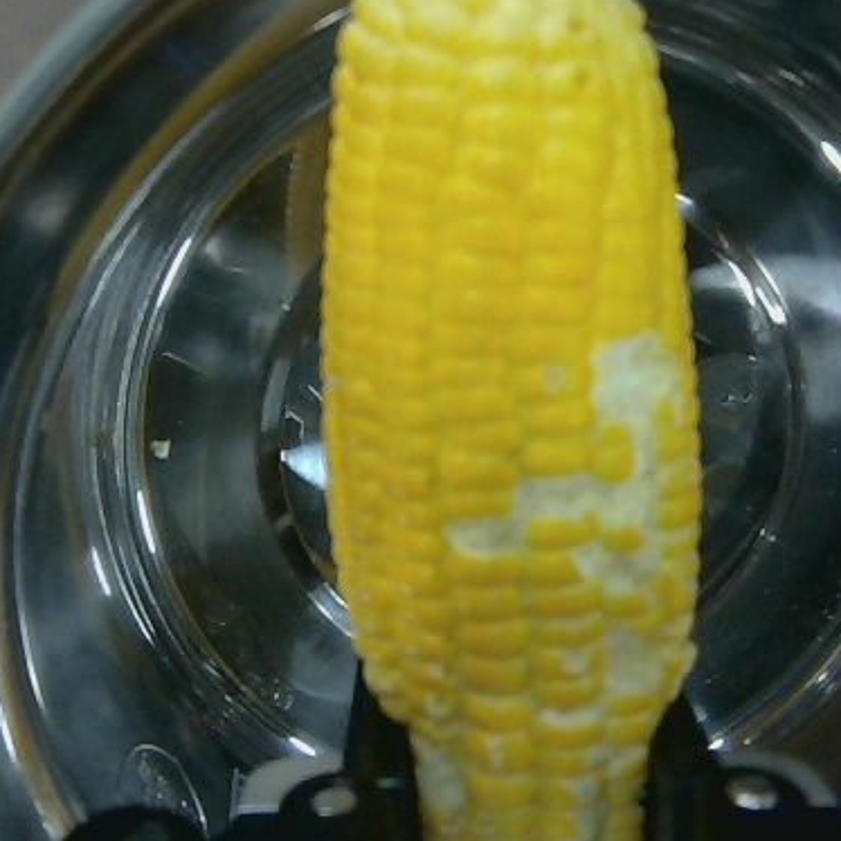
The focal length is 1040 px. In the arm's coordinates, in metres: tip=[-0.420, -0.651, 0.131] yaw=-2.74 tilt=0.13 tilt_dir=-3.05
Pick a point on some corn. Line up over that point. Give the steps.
Corn: at (513, 376)
Where the gripper would land: (418, 467)
Offset right in the image ~ -0.007 m, after correcting for the viewing angle (in raw pixels, the point is right of the landing spot)
Offset up in the image ~ 0.060 m
Image right, in the arm's axes = (cos(yaw), sin(yaw)) = (cos(-2.74), sin(-2.74)) = (-0.920, -0.391)
Image up, in the arm's axes = (-sin(yaw), cos(yaw)) = (0.391, -0.920)
Move = offset right * image right + offset up * image up = -0.007 * (-0.920, -0.391) + 0.060 * (0.391, -0.920) = (0.030, -0.052) m
Target = tip + move = (-0.420, -0.651) + (0.030, -0.052) = (-0.390, -0.703) m
Distance to move = sqrt(0.030**2 + (-0.052)**2) = 0.060 m
Lined up before the move (within 0.02 m)? 0.060 >= 0.02, so no
